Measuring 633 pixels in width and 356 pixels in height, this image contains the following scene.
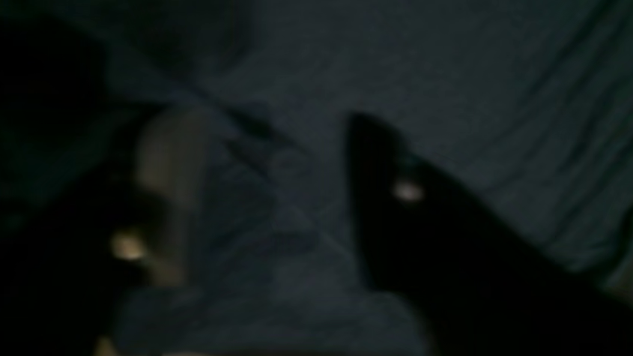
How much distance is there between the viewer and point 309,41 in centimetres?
14.8

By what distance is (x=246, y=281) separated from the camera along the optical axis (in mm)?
184

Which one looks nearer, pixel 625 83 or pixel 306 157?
pixel 306 157

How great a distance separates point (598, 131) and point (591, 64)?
0.045 meters

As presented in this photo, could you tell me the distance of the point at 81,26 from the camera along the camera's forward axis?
114 mm

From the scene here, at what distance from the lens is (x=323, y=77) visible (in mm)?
157

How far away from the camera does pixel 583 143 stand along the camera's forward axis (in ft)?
0.796

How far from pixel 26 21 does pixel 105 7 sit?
2.2 cm

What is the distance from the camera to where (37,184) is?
12.8cm

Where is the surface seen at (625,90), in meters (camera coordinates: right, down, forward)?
(0.164, -0.047, 0.238)

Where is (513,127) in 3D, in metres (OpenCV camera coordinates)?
(0.096, -0.025, 0.214)

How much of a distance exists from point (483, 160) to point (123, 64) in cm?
17.2

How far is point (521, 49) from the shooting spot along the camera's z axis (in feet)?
0.635

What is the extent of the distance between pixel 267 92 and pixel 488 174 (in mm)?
130

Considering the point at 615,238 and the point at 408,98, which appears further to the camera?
the point at 615,238

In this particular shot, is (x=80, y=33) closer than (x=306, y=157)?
Yes

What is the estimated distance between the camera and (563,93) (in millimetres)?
218

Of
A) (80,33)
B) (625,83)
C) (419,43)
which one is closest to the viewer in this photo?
(80,33)

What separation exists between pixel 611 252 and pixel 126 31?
1.124 ft

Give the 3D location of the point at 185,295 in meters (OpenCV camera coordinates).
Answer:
(-0.058, 0.051, 0.175)

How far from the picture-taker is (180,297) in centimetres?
17.3

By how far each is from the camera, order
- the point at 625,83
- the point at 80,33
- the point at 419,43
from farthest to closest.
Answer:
the point at 625,83
the point at 419,43
the point at 80,33

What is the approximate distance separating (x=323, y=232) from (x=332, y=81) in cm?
7.0
